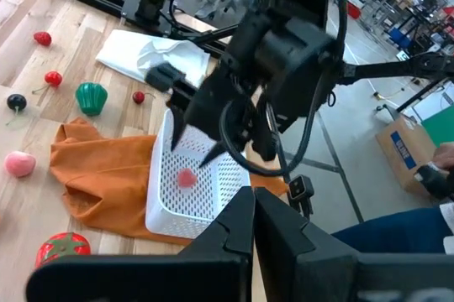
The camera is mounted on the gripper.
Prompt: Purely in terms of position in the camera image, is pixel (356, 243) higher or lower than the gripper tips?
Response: Lower

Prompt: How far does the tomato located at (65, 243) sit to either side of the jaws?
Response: Left 19.9 cm

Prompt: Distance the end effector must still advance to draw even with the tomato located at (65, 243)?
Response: 15.4 cm

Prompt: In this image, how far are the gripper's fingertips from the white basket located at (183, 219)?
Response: 26.0 cm

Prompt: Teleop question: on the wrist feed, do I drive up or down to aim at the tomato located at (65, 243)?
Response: Down

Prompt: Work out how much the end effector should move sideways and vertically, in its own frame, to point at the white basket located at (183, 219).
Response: Left 7.4 cm, down 14.4 cm

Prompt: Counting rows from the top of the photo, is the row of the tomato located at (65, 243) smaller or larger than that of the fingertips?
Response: Larger

